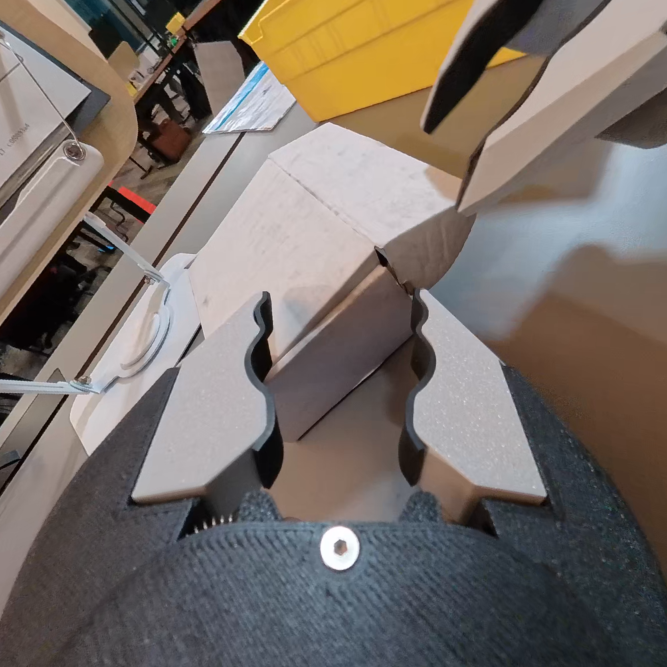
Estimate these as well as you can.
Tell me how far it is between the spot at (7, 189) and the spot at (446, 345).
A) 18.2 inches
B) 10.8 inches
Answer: B)
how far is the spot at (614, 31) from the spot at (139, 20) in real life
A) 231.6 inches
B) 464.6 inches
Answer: A)
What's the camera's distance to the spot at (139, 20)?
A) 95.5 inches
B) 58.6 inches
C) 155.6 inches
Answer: C)
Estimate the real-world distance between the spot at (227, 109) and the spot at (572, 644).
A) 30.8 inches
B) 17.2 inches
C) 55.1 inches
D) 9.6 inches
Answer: A)
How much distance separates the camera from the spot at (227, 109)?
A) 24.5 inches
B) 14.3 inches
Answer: A)
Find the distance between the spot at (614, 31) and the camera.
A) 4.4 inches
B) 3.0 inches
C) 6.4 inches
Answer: B)
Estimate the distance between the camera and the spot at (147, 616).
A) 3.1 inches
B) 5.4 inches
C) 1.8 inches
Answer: C)
